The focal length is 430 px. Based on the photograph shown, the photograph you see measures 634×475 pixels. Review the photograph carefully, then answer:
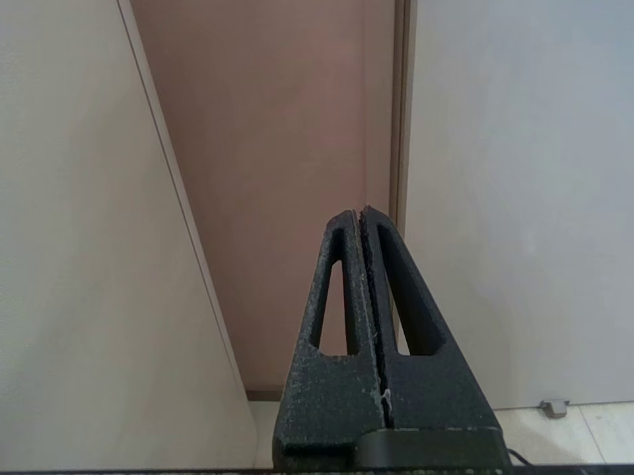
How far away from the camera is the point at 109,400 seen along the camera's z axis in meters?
0.342

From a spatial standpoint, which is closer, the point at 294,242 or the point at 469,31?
the point at 469,31

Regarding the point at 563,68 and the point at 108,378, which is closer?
the point at 108,378

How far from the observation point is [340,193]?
64.4 centimetres

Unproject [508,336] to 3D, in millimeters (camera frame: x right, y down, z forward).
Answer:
(326, 168, 722)

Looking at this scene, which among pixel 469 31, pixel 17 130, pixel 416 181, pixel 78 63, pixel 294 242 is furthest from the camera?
pixel 294 242

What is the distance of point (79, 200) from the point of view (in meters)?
0.322

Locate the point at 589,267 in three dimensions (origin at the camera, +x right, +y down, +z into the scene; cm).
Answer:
(40.5, 4.5, 63.0)

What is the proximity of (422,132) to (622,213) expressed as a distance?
0.303 metres

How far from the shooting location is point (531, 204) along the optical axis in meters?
0.572

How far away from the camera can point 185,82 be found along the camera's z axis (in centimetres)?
56.3

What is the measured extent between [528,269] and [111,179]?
1.870ft

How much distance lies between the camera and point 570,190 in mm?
556

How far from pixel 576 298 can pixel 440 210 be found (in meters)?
0.289

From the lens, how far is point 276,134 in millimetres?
597

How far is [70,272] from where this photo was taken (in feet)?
1.010

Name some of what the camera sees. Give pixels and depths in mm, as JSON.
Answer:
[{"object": "small doorstop", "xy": [553, 408], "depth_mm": 808}]

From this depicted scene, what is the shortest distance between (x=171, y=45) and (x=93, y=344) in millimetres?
384
